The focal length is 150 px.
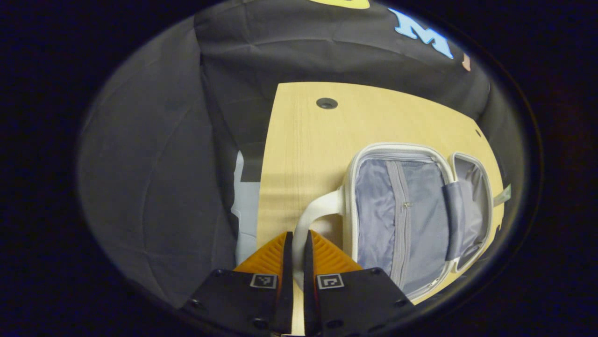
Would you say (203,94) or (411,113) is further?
(203,94)

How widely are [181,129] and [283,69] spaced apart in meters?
0.570

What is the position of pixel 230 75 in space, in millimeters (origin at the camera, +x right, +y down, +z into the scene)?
(-368, -585, 577)

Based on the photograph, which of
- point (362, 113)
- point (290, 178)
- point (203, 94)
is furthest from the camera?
point (203, 94)

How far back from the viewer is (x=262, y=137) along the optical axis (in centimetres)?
101.7

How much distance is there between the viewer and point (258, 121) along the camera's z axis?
888 mm

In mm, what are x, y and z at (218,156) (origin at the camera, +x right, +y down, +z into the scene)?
(-477, -104, 791)

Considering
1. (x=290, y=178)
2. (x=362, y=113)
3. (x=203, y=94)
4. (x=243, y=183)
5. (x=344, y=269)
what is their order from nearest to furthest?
(x=344, y=269) < (x=290, y=178) < (x=362, y=113) < (x=203, y=94) < (x=243, y=183)

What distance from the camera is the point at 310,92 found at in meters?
0.428

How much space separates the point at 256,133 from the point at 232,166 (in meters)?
0.310

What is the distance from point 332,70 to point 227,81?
55.9 cm

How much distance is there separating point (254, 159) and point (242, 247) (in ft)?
2.401

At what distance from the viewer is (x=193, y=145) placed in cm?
56.9

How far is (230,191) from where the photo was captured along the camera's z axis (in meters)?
0.930

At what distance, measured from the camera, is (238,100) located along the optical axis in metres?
0.734

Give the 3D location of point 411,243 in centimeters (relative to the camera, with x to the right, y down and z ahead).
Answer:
(18.9, 13.5, 16.9)

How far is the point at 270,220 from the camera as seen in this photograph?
0.815ft

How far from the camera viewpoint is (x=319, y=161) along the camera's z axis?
30.3 centimetres

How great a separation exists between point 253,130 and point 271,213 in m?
0.852

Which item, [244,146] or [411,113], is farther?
[244,146]

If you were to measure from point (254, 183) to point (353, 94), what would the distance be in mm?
876

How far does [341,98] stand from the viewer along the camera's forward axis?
0.410 metres
